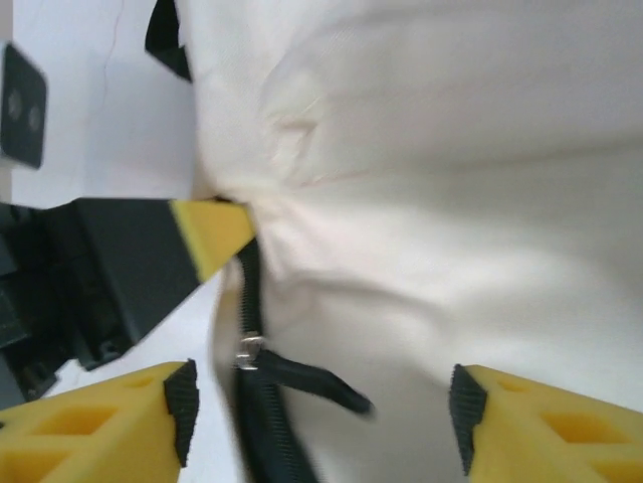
The point at (169, 449) and the point at (556, 157): which of them is farther from the lens?
[A] the point at (169, 449) [B] the point at (556, 157)
Answer: [B] the point at (556, 157)
The point at (579, 271) or the point at (393, 287): which one is nearer the camera?
[A] the point at (393, 287) [B] the point at (579, 271)
Answer: [B] the point at (579, 271)
depth of the point at (38, 197)
[A] 408mm [B] 219mm [C] 63mm [D] 118mm
Answer: [A] 408mm
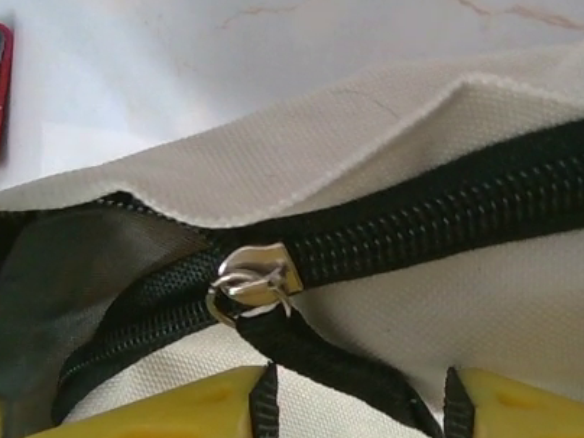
The point at (323, 75) and the point at (541, 26): which of them is farther from the lens?
[A] the point at (323, 75) [B] the point at (541, 26)
Answer: [A] the point at (323, 75)
The point at (149, 26) or the point at (522, 188): which one is nearer the camera?
[A] the point at (149, 26) [B] the point at (522, 188)
Answer: [B] the point at (522, 188)
depth of the point at (405, 233)
[A] 226mm [B] 451mm [C] 113mm
Answer: [C] 113mm
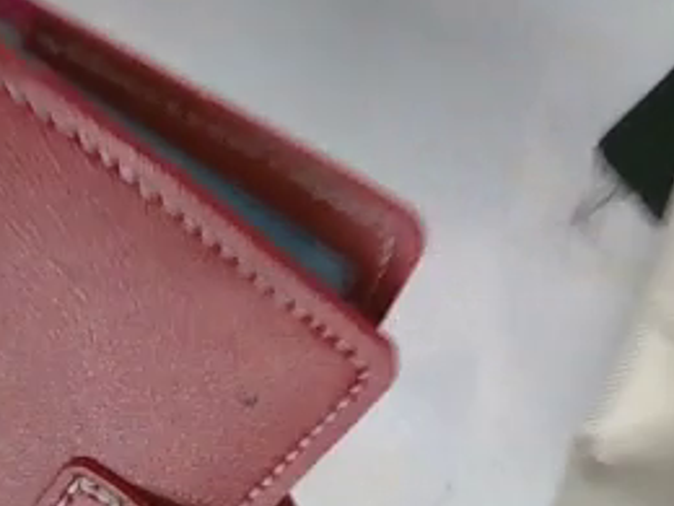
depth of the point at (32, 195)
[A] 130mm [B] 65mm [C] 16mm [D] 32mm
Answer: [A] 130mm
